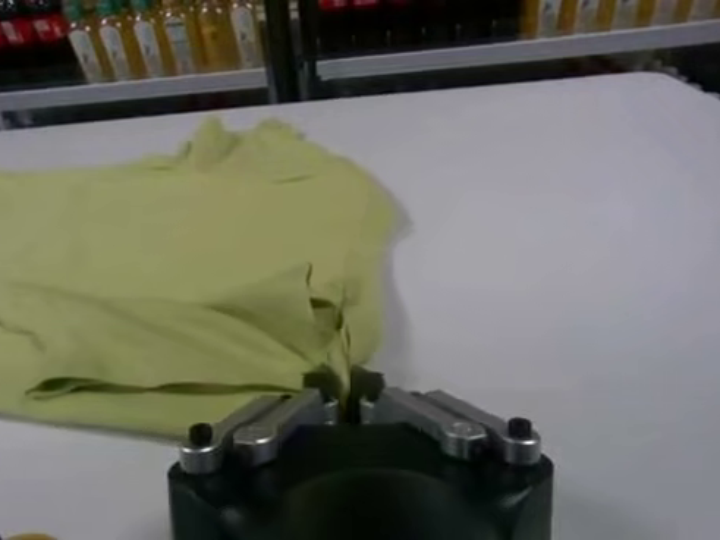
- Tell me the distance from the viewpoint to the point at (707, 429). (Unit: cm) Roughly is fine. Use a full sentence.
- From the viewpoint of this photo, the point at (707, 429) is 22 cm away.
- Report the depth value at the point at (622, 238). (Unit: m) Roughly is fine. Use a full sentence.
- The z-distance from the camera to the point at (622, 238) is 0.33 m.
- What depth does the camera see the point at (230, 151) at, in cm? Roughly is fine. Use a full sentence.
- From the viewpoint of this photo, the point at (230, 151) is 48 cm away.
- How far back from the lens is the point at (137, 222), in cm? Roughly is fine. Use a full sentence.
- The camera sees the point at (137, 222) at a depth of 38 cm.
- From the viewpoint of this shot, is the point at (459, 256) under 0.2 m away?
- No
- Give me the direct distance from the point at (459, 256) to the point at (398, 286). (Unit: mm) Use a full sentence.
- The direct distance between the point at (459, 256) and the point at (398, 286) works out to 51 mm.
